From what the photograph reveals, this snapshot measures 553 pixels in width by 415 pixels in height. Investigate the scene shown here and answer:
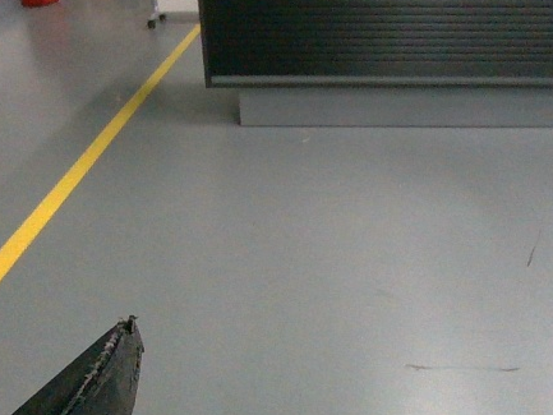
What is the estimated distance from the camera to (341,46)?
5.116 feet

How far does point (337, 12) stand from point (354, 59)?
0.486ft

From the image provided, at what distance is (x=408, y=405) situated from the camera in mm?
764

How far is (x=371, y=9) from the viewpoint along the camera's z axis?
1502 mm

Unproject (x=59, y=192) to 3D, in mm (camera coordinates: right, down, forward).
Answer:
(-568, -40, 1367)

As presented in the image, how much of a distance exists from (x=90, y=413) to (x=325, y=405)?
74.7 centimetres

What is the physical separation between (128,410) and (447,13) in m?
1.62

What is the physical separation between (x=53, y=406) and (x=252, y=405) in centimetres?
74.9

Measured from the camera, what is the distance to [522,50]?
1530 mm

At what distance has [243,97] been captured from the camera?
5.580ft

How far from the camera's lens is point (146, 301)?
0.98 m

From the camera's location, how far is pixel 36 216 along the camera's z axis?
1.26 m

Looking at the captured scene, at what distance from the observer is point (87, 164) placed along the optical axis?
151.2cm

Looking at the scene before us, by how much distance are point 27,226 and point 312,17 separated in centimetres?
97.0

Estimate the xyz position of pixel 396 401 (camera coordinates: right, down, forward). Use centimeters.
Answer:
(18.4, 29.9, 77.2)

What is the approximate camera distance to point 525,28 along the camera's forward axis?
1.50m

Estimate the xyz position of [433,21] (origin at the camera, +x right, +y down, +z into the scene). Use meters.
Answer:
(0.467, -0.556, 1.506)
